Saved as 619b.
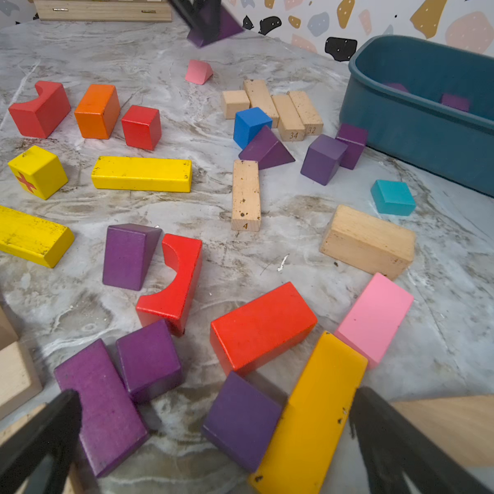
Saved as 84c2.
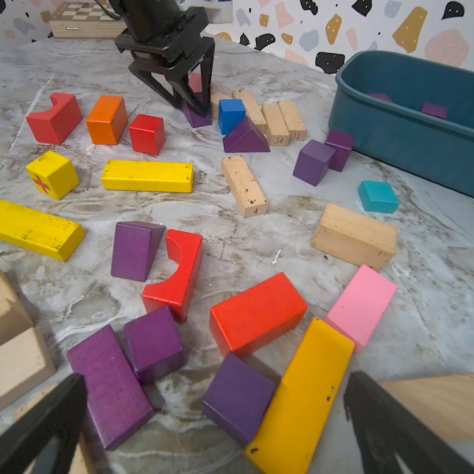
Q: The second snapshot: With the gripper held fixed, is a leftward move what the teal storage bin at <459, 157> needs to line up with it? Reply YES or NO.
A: YES
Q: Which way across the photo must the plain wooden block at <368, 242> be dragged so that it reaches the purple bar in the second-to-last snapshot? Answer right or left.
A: left
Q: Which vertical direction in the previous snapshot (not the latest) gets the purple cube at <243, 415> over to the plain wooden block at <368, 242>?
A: up
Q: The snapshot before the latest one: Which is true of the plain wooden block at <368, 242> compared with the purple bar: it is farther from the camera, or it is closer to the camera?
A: farther
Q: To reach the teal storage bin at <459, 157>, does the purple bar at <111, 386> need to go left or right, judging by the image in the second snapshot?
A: right
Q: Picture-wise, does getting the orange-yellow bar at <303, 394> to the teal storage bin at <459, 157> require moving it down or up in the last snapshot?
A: up
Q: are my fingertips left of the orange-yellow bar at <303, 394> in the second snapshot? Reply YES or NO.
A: YES
